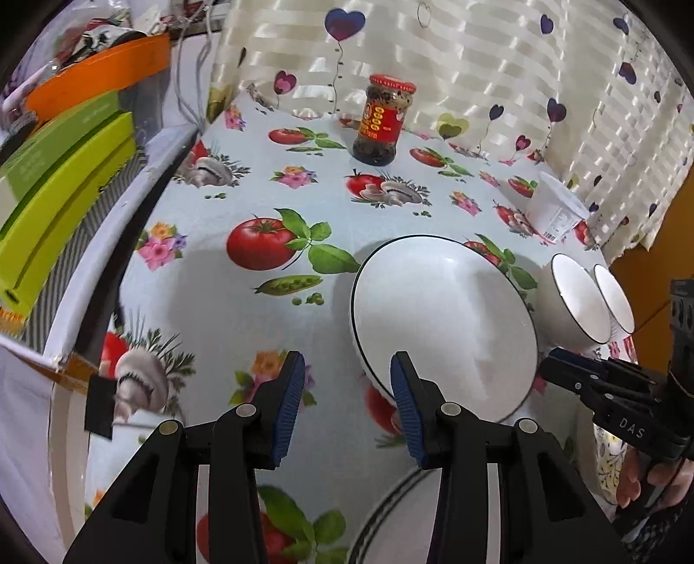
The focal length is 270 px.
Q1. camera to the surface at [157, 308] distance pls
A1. About 0.181 metres

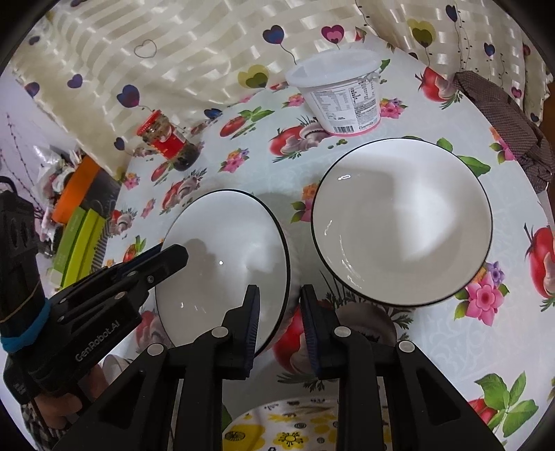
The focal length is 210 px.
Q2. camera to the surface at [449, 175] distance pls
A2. About 0.109 metres

